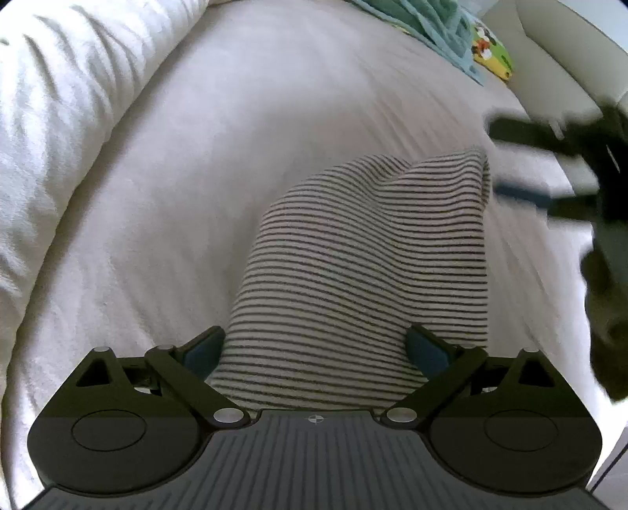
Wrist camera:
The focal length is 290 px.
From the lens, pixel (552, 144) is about 4.5 inches away.
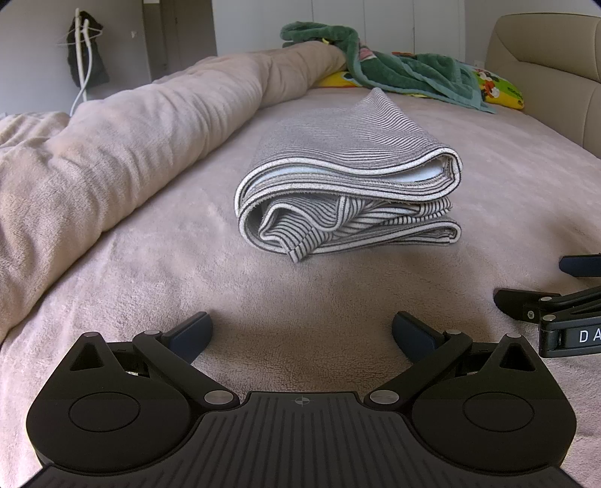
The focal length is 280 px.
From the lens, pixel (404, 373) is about 2.7 inches away.
